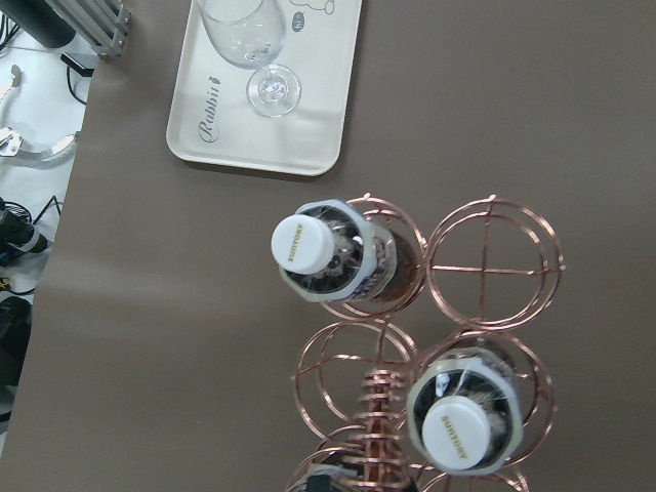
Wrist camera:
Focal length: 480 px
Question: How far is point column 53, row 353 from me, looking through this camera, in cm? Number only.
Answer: 59.1

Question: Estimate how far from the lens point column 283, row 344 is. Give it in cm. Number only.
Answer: 57.1

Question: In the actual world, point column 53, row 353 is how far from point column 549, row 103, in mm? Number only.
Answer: 685

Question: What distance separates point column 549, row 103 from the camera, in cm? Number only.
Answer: 58.3

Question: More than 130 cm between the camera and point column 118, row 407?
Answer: nope

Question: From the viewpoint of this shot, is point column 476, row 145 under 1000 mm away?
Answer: yep

